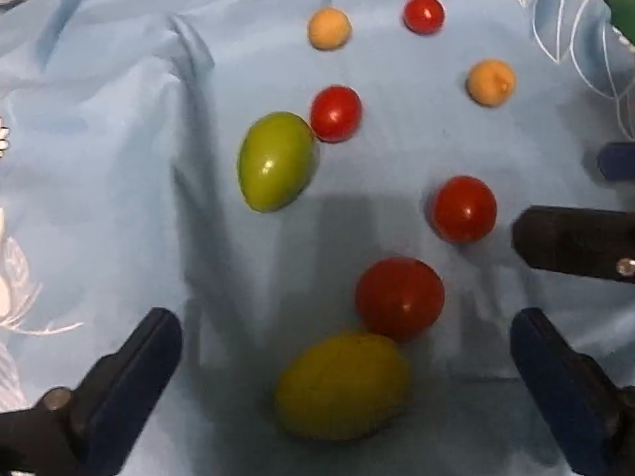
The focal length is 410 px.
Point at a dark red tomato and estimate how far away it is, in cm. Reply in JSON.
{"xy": [337, 107], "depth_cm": 19.1}
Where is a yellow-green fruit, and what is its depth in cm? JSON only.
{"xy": [348, 382], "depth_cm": 11.2}
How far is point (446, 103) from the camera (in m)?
0.22
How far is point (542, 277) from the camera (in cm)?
15.9
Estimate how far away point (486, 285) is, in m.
0.16
